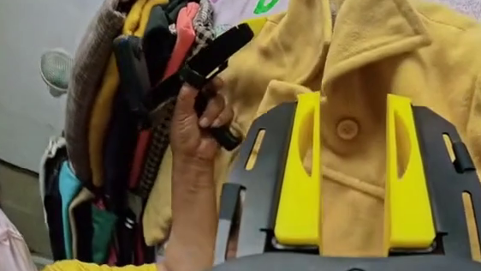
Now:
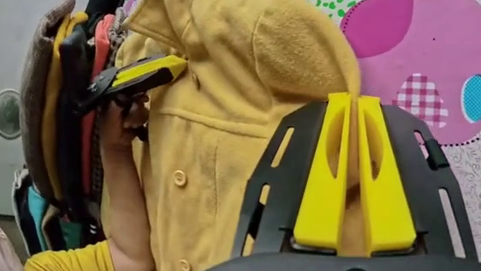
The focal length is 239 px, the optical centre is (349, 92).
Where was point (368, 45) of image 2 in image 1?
out of view
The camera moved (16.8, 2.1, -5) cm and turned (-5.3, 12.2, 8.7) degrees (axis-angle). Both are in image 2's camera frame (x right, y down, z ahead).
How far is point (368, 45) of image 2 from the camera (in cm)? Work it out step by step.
In image 1: out of view, so can't triangulate
Depth: about 20.7 cm
